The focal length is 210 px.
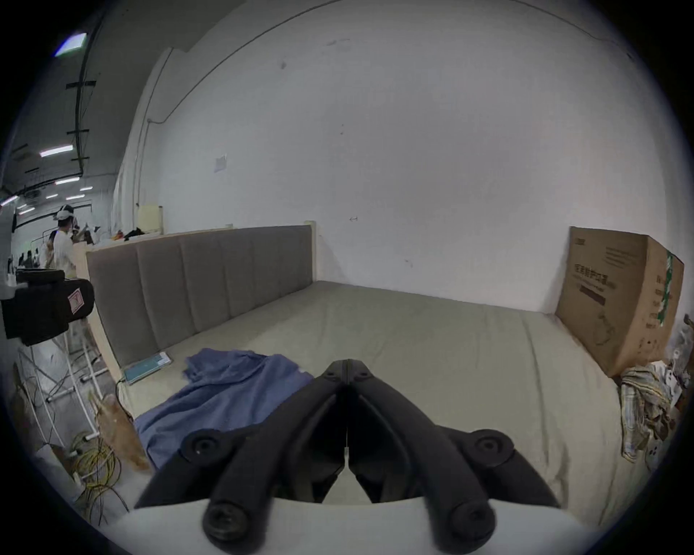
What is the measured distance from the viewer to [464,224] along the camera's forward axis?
0.899m

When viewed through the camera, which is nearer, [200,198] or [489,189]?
[489,189]

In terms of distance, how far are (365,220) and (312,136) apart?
2.216 ft

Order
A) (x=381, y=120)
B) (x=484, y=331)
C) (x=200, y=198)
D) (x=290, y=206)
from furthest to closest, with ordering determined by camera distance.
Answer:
(x=200, y=198) → (x=290, y=206) → (x=381, y=120) → (x=484, y=331)

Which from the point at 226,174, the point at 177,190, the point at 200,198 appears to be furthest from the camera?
the point at 177,190

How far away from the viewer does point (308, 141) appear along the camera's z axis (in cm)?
113.2

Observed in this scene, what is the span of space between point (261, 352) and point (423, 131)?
1228 millimetres

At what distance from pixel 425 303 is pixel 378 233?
45.4 centimetres

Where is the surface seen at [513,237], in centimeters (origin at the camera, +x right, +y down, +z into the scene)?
(83.9, -20.4, 80.1)

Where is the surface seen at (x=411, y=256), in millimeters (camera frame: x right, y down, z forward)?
(342, -115, 1054)

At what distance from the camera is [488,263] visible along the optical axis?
0.886m

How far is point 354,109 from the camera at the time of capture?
962 mm

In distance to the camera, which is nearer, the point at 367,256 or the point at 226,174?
the point at 367,256

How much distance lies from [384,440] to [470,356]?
61.5cm

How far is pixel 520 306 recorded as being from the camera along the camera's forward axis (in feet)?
2.762

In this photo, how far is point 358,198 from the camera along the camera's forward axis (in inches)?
43.33

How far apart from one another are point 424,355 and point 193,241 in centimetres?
81.9

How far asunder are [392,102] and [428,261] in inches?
36.91

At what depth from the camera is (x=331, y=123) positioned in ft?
3.413

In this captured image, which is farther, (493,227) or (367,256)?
(367,256)

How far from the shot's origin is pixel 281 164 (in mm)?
1254

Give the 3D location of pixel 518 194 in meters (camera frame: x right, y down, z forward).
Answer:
(0.862, -0.420, 0.733)

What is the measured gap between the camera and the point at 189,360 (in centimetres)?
41.9
